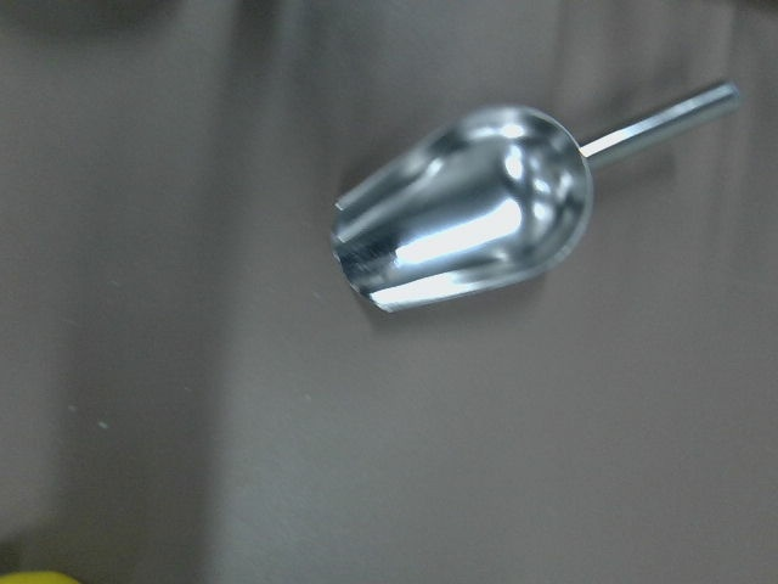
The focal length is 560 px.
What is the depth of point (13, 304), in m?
0.317
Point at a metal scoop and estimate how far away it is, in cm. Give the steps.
Position in the image: (467, 224)
Opposite edges: (496, 106), (576, 244)
Apparent size = √((576 − 496)² + (244 − 106)²) = 160 px
Physical size ≈ 9.0 cm
Depth = focal length × physical size / apparent size = 560 × 9.0 / 160 = 31.5 cm
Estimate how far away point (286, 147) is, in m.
0.336
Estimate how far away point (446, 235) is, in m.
0.324
